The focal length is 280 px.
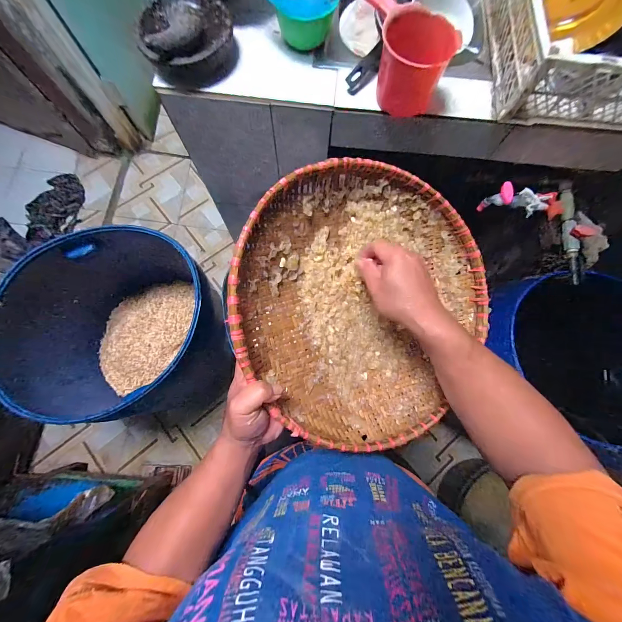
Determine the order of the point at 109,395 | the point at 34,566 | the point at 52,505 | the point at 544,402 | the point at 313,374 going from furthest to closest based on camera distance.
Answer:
the point at 109,395
the point at 52,505
the point at 34,566
the point at 313,374
the point at 544,402

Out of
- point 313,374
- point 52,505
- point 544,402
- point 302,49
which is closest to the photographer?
point 544,402

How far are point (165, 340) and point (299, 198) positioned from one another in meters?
1.024

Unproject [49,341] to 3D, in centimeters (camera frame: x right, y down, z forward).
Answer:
(-85.6, 9.8, 93.2)

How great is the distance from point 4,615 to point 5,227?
1.645 meters

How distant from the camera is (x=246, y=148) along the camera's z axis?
2.559 feet

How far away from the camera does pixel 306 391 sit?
397 millimetres

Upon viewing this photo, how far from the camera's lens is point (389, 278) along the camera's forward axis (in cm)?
34.4

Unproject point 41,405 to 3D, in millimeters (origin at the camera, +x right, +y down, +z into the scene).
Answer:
(-848, 296, 897)

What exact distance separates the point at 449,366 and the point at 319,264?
8.47 inches

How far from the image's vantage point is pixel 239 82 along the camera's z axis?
638 millimetres

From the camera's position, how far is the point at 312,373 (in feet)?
1.329

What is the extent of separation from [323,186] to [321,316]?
0.585 feet

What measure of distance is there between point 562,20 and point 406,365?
2.629 ft

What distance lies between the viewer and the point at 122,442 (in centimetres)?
121.8

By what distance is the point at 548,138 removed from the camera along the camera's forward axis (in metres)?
0.654

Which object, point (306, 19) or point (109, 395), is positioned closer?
point (306, 19)

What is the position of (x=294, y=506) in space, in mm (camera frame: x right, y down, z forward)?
(-17, 209, 304)

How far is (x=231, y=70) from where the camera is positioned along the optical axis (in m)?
0.643

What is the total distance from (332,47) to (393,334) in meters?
0.701

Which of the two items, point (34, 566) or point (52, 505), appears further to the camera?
point (52, 505)

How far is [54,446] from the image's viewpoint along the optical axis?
1160 millimetres

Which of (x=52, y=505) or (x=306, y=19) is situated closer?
(x=306, y=19)
